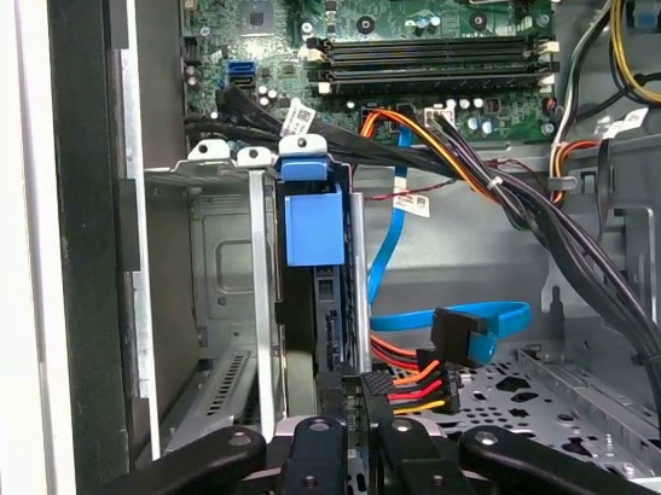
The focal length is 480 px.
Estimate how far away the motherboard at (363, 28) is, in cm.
31.9
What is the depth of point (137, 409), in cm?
16.6
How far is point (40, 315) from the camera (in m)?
0.335
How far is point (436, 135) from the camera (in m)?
0.278
